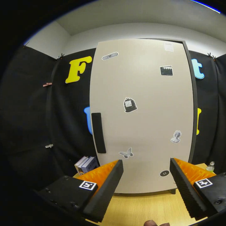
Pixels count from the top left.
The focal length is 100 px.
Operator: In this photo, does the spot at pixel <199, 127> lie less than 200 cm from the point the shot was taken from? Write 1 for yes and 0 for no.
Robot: 1
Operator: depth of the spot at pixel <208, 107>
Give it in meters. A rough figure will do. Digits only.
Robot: 0.64
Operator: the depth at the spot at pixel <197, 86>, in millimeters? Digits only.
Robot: 672
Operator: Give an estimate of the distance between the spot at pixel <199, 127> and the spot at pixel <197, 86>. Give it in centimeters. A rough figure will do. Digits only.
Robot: 46
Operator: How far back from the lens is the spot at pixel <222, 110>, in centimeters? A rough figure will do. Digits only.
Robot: 55
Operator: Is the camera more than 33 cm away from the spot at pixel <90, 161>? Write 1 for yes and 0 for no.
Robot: 1
